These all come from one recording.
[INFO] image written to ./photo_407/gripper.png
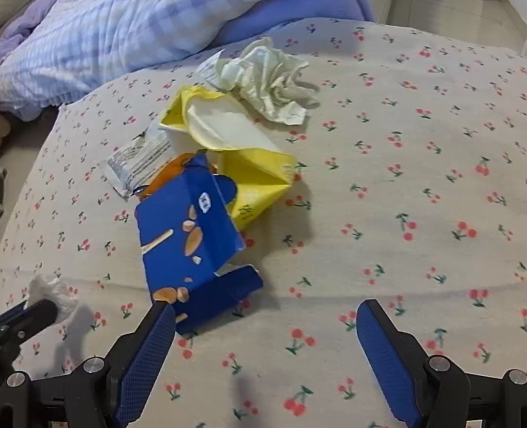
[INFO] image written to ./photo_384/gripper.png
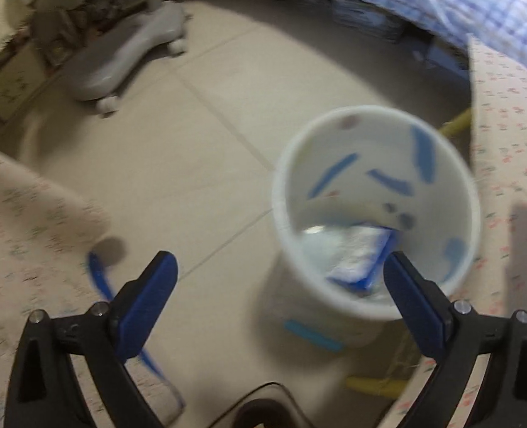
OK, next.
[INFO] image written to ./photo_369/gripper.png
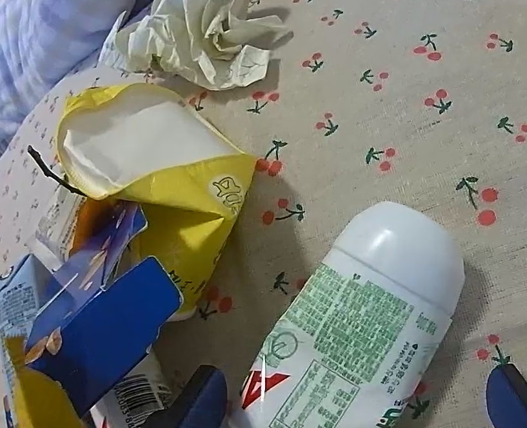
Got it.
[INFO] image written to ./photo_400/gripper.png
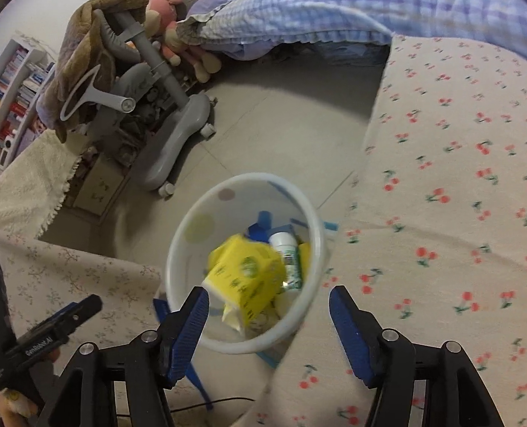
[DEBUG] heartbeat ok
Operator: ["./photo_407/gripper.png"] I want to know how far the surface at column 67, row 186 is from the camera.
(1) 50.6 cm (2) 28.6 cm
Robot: (2)
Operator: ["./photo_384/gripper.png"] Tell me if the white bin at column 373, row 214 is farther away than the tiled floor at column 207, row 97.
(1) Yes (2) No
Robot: (2)
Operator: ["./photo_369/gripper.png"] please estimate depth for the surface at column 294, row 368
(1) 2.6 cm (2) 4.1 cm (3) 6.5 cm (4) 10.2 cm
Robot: (4)
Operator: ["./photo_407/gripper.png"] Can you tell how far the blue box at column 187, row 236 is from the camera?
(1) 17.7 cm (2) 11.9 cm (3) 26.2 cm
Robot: (1)
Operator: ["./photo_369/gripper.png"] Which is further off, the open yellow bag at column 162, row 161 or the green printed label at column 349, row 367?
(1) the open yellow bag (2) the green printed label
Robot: (1)
